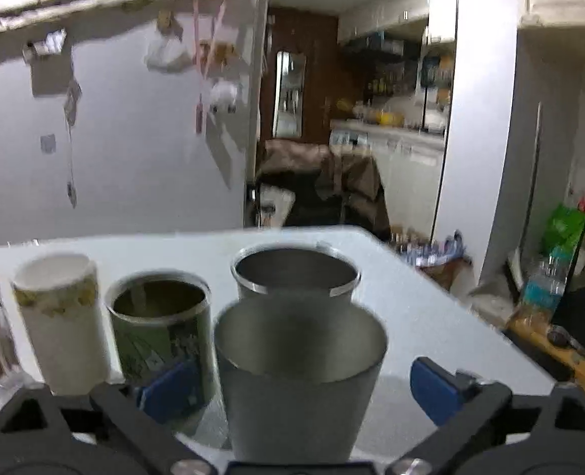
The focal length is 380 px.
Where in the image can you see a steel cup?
(297, 383)

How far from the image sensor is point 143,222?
112.6cm

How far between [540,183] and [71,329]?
176.7 centimetres

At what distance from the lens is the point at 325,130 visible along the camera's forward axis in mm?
3255

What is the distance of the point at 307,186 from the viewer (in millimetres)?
1190

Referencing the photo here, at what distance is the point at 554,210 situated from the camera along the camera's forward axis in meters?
1.487

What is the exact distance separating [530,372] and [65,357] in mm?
383

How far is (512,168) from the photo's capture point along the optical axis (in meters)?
1.361

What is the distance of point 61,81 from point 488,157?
5.342 feet

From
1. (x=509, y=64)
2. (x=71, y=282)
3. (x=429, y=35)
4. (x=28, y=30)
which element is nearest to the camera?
(x=71, y=282)

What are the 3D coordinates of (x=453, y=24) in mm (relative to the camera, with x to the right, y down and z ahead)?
(799, -1102, 1569)

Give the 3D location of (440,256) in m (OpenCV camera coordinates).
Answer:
(0.654, 0.076, 1.576)

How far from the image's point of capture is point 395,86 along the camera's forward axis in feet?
9.445

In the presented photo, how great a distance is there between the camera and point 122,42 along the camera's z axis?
3.055ft

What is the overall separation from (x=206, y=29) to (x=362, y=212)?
77.9cm

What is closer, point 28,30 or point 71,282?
point 71,282

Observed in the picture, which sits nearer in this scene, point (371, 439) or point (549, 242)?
point (371, 439)

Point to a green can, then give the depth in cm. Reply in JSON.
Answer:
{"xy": [160, 327], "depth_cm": 20.5}

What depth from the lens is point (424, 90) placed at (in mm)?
2531
